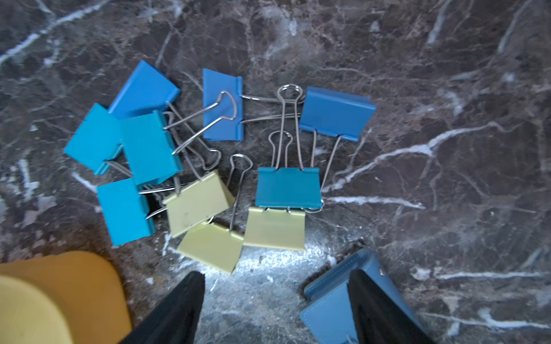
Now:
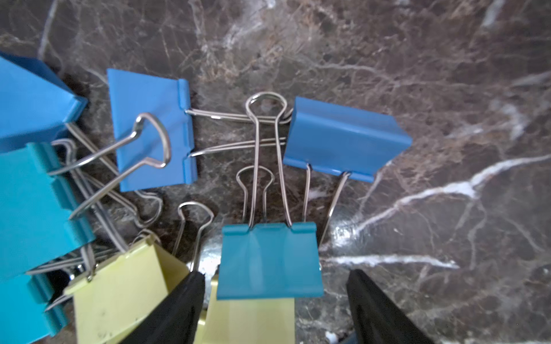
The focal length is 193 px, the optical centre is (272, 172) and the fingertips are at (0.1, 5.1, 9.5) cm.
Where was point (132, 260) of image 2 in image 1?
[205, 183]
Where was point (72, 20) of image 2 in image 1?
[177, 45]
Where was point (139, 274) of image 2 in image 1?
[209, 192]
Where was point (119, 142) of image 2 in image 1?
[206, 108]
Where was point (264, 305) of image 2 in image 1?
[284, 222]
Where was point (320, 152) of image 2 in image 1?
[322, 119]
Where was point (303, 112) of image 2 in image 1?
[312, 91]
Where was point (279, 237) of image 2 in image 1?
[295, 174]
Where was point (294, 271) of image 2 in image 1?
[305, 192]
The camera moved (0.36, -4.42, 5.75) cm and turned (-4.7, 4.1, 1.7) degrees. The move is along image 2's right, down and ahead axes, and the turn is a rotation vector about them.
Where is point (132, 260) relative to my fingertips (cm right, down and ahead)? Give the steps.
In image 1: (205, 183)
Lens distortion: small
With the camera's turn undone = (205, 183) rotated by (4.7, -4.1, -1.7) degrees = (189, 169)
Parallax in y = 169 − 260 = -91 px
Pixels from centre = 169 − 172 = -3 px
Depth = (focal length × move down − pixels from centre × move ahead) ÷ parallax = (193 × (-4.42) − (-3) × 5.75) ÷ (-91) = (-853.06 − (-17.25)) ÷ (-91) = -835.81 ÷ (-91) = 9.2 cm
Right of the camera ≈ -6.7 cm
Down from the camera ≈ 3.9 cm
From the fingertips = (right, down, depth) − fingertips = (-6.7, 3.9, 9.2) − (0.1, 5.1, 9.5) = (-6.8, -1.2, -0.3) cm
Between the fingers? no
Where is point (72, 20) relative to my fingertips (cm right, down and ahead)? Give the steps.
In image 1: (177, 45)
Lens distortion: small
With the camera's turn undone = (177, 45) rotated by (4.7, -4.1, -1.7) degrees = (148, 18)
Parallax in x = 148 − 72 = 76 px
Pixels from centre = 148 − 272 = -124 px
Depth = (focal length × move right − pixels from centre × move ahead) ÷ parallax = (193 × 0.36 − (-124) × 5.75) ÷ 76 = (69.48 − (-713)) ÷ 76 = 782.48 ÷ 76 = 10.3 cm
Right of the camera ≈ -10.7 cm
Down from the camera ≈ -7.6 cm
From the fingertips = (right, down, depth) − fingertips = (-10.7, -7.6, 10.3) − (0.1, 5.1, 9.5) = (-10.8, -12.7, 0.8) cm
Between the fingers? no
